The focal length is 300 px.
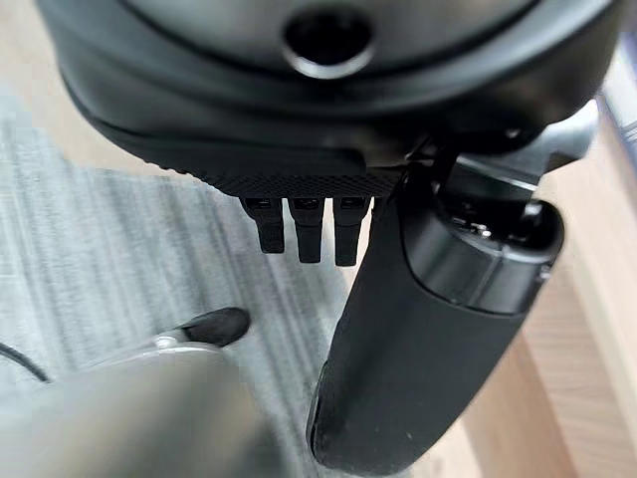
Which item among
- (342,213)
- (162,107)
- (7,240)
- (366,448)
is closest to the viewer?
(162,107)

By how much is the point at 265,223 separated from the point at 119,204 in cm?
52.7

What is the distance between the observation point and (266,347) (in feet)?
1.893

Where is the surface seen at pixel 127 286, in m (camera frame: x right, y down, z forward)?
(-0.360, 0.061, 0.527)

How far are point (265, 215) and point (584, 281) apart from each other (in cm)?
25.6

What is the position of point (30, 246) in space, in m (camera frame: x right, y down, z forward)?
(-0.504, -0.008, 0.496)

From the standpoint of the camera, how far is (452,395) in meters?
0.060

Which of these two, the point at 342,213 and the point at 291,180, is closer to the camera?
the point at 291,180

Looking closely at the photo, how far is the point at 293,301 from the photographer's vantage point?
61.2cm

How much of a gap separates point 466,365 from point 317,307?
22.88 inches

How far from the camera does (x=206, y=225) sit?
0.586 m

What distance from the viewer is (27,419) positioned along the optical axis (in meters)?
0.137

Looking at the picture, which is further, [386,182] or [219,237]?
[219,237]

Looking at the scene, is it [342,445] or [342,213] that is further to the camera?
[342,213]

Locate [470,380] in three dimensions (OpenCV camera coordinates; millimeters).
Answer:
(26, 25, 59)

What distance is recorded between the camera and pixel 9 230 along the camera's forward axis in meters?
0.490

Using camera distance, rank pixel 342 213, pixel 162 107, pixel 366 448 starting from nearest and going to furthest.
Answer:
pixel 162 107
pixel 366 448
pixel 342 213

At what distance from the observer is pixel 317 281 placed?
2.093ft

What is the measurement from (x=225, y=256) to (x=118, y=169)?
0.233 metres

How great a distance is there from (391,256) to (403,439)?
44 mm

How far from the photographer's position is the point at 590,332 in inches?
9.22

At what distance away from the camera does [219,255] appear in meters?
0.583

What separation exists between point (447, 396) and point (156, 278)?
0.591m
